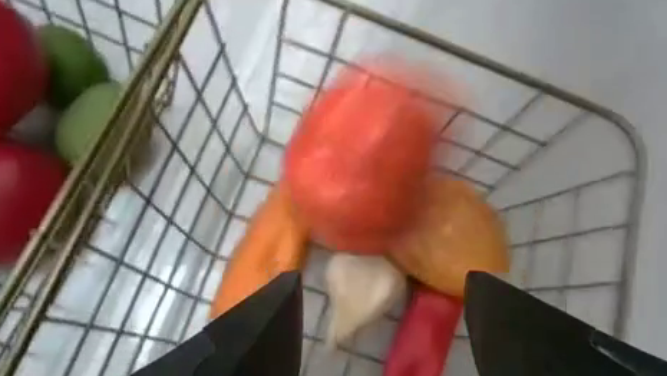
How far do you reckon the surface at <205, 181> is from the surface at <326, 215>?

0.105m

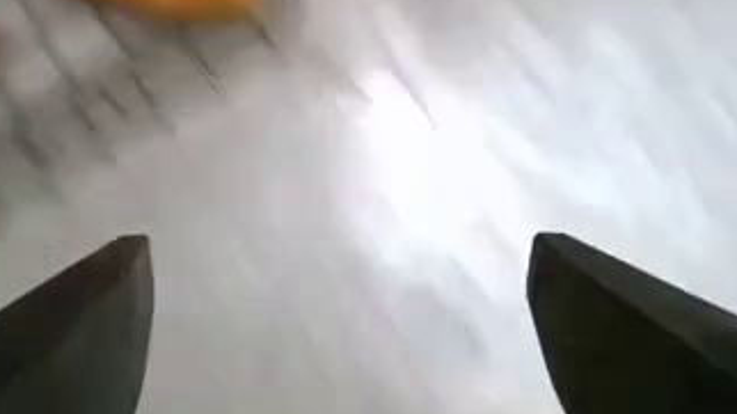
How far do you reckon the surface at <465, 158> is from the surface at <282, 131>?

0.072m

